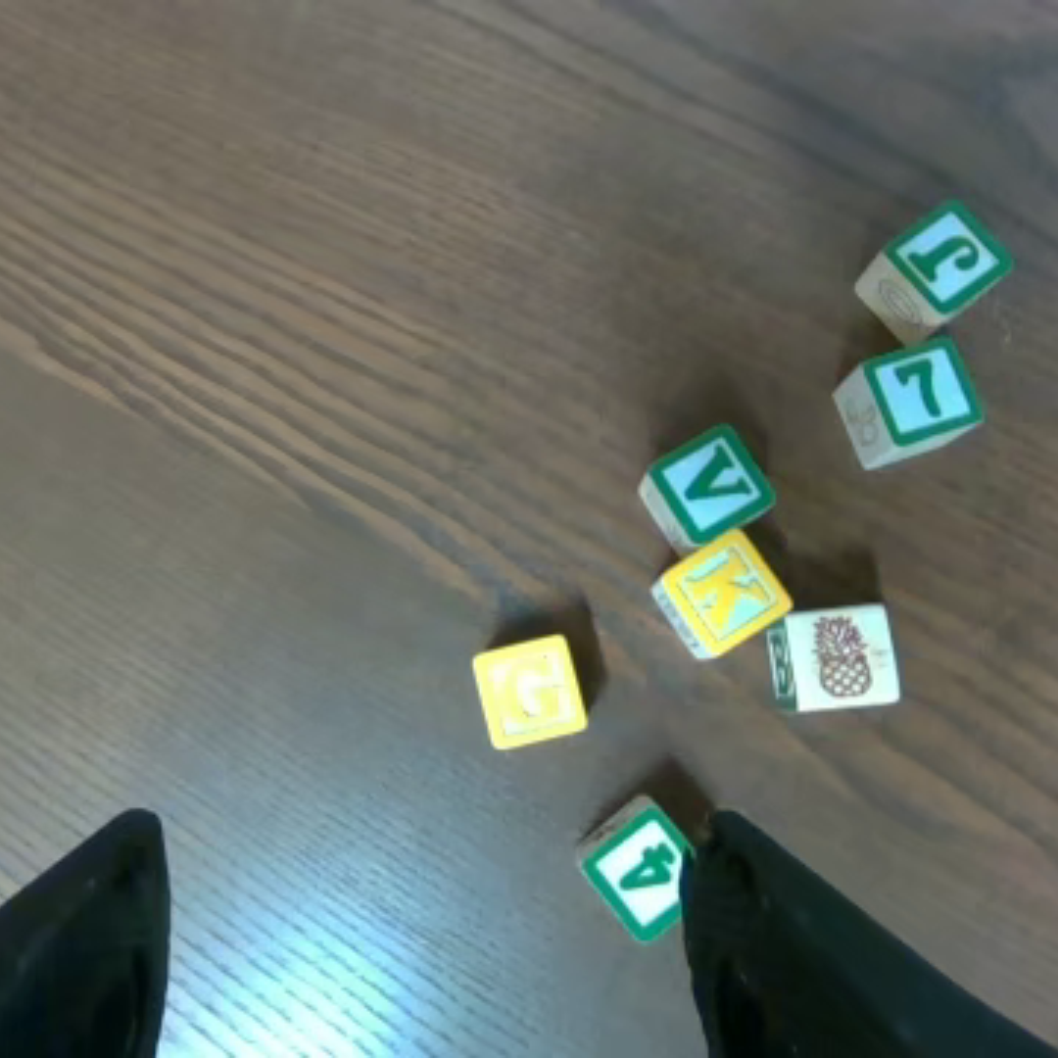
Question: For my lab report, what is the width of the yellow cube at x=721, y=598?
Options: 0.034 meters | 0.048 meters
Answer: 0.034 meters

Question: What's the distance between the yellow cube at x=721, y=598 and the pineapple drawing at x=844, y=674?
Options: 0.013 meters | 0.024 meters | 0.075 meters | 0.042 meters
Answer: 0.042 meters

